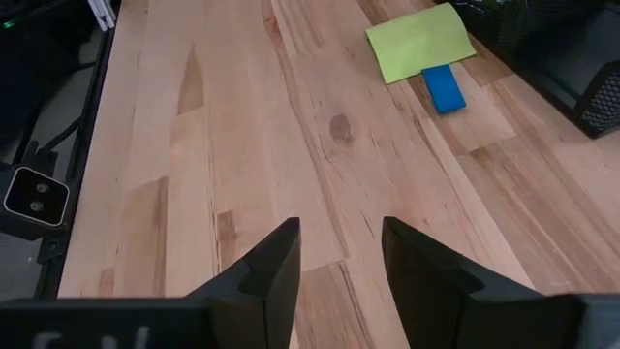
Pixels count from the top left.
(1) The small blue block: how wide? In m, please. No need to be exact. Number only.
Solution: 0.02
(2) What's the range from the camera to the small blue block? In m, please. No need to be exact. Number only.
Solution: 0.23
